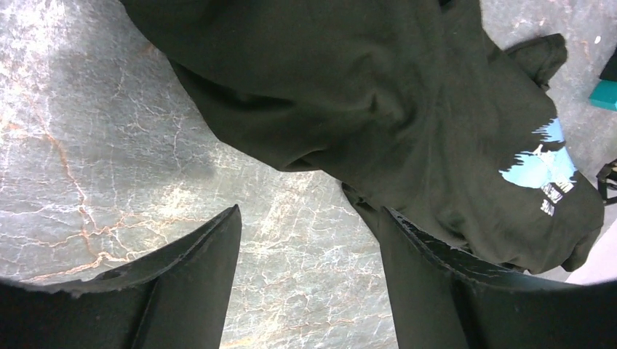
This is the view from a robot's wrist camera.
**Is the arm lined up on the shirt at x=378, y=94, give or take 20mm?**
nope

